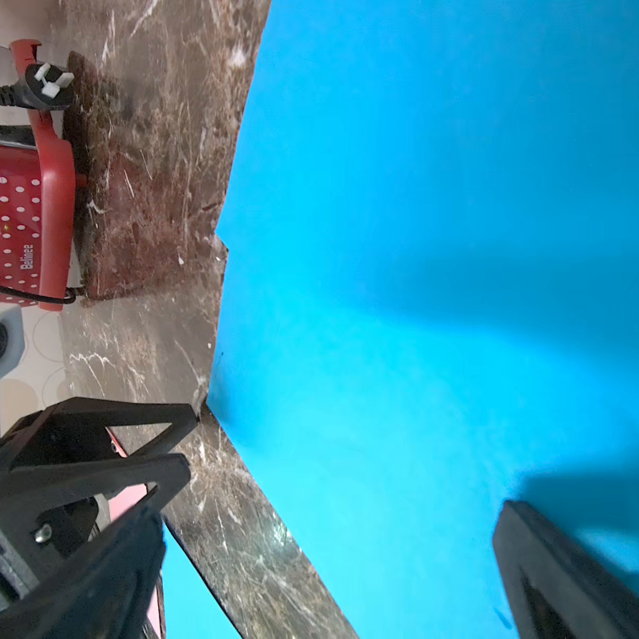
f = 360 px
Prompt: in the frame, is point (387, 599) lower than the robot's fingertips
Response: yes

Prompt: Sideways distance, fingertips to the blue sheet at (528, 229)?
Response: right: 4.7 cm

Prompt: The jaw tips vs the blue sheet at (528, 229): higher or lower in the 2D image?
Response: lower

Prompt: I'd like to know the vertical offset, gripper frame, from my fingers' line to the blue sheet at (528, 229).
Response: up: 6.7 cm

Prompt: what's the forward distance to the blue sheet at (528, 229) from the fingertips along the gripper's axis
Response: approximately 2.4 cm

